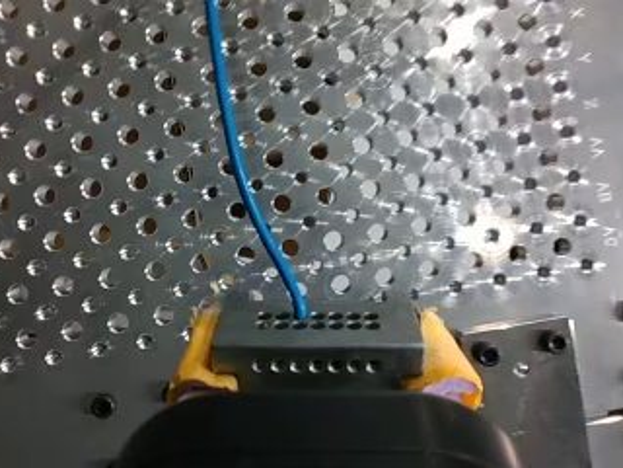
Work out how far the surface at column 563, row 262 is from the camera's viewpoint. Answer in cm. 26.4 cm
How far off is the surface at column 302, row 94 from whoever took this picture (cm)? 25.8 cm
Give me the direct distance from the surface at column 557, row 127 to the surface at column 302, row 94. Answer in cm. 11.4 cm
